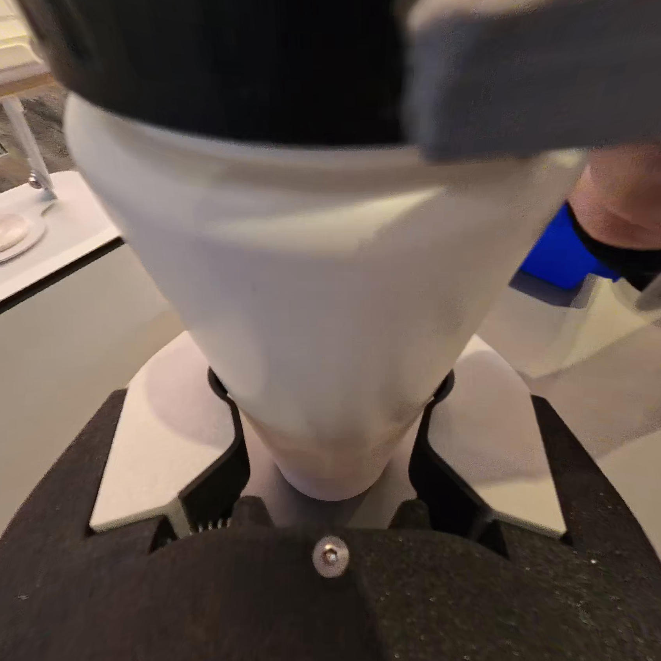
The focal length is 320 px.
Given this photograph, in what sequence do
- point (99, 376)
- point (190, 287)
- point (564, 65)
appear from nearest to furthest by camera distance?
point (564, 65) → point (190, 287) → point (99, 376)

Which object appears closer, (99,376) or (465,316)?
(465,316)

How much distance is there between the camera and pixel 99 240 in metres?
0.307

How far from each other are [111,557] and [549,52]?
0.274 ft

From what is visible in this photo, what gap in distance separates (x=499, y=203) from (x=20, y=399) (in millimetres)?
295

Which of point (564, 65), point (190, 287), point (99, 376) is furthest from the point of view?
point (99, 376)

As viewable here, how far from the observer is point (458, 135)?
0.028 meters

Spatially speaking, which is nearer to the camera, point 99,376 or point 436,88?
point 436,88

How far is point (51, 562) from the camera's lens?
51mm

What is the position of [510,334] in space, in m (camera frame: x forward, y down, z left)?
(0.243, 0.003, -0.141)

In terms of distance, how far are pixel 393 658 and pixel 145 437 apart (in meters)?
0.062

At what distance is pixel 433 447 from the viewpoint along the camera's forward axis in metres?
0.071

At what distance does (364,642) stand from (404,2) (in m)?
0.066

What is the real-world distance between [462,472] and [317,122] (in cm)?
6.8

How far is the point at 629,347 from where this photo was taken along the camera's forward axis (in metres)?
0.235

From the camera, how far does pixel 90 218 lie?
1.074ft

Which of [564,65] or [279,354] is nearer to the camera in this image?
[564,65]

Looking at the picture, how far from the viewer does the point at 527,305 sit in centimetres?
26.1

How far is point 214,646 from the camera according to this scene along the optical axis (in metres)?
0.040

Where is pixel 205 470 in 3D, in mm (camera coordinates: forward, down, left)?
(65, 29, 26)

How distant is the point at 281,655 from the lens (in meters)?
0.039

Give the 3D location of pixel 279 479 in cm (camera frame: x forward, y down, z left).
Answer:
(18.4, 8.7, 2.9)

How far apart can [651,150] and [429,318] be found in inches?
3.06
